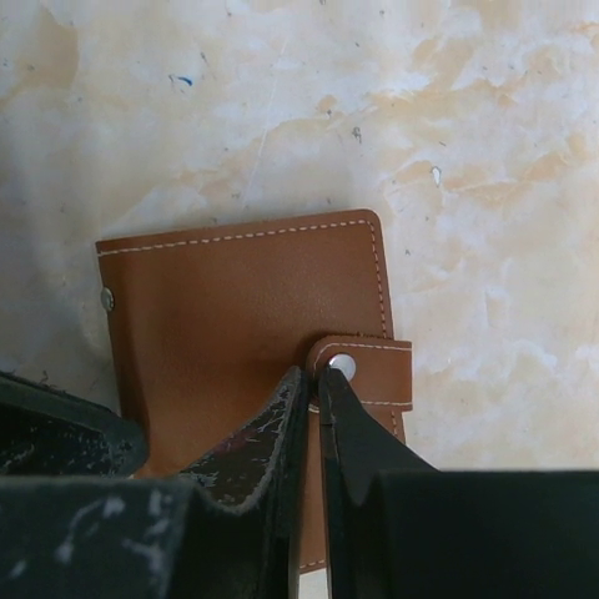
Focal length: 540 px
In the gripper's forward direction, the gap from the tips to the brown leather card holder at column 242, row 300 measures 1.6 centimetres.
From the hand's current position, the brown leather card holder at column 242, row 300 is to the left.
